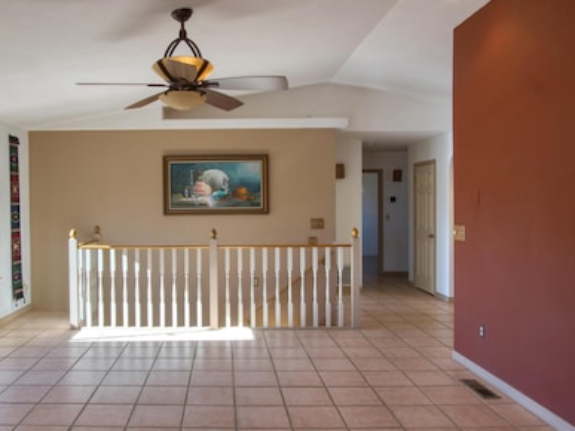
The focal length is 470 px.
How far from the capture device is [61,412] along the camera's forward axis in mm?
3002

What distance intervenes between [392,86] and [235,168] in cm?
240

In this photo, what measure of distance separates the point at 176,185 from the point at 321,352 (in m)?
3.11

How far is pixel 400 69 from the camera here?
5.74m

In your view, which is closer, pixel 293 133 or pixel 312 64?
pixel 312 64

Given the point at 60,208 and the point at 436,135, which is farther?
the point at 436,135

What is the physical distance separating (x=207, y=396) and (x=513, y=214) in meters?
2.54

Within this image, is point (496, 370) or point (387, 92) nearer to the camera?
point (496, 370)

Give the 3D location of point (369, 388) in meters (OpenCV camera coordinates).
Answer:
(0.60, 1.32, 3.68)

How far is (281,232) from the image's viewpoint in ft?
21.6

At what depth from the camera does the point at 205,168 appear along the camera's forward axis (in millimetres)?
6384

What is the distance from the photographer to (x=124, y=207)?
6205 millimetres

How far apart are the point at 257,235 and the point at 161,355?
263 cm

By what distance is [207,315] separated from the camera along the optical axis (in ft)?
20.3

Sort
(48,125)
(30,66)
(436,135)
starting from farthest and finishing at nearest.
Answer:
(436,135)
(48,125)
(30,66)

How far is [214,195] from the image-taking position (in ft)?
21.1

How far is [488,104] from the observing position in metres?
3.80

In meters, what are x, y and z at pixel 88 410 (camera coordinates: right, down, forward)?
(-1.37, 1.34, 3.05)

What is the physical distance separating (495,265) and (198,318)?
297cm

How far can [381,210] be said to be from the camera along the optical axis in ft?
29.6

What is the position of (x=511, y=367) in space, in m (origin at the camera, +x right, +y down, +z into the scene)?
(1.58, 1.09, 3.61)

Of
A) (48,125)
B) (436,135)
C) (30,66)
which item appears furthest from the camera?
(436,135)

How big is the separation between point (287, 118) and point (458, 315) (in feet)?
11.4
